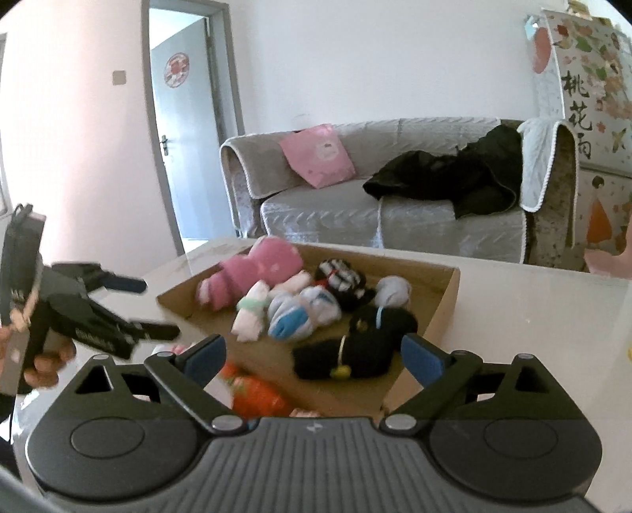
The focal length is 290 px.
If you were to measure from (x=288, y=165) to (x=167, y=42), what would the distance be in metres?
1.836

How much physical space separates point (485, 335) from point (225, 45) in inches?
94.64

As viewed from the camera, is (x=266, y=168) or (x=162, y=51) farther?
(x=162, y=51)

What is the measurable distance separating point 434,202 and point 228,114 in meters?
1.701

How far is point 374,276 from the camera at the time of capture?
1.302ft

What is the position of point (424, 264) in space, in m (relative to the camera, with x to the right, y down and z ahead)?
(0.139, -0.005, 0.350)

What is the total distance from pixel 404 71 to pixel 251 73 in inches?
43.71

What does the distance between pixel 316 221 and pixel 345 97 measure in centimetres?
95.3

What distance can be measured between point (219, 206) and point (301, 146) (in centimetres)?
105.3

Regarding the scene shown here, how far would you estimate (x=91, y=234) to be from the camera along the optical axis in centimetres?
117.0

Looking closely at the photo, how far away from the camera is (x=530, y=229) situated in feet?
2.781

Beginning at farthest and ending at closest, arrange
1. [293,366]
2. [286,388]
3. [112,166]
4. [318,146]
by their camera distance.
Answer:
[318,146] → [112,166] → [293,366] → [286,388]

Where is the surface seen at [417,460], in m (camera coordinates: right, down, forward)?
(0.019, 0.036, 0.043)

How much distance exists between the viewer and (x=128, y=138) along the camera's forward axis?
4.069 ft

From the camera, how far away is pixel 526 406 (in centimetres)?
5.1

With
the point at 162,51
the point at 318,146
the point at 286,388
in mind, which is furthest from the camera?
the point at 162,51

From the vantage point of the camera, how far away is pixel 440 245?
1031mm

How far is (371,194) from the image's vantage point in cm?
119.4

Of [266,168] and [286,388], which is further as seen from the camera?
[266,168]

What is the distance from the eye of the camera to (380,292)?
324 millimetres

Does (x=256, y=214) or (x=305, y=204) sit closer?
(x=305, y=204)

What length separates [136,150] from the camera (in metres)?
1.302

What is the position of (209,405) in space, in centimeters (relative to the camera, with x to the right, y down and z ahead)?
(-2.5, 3.3, 6.2)
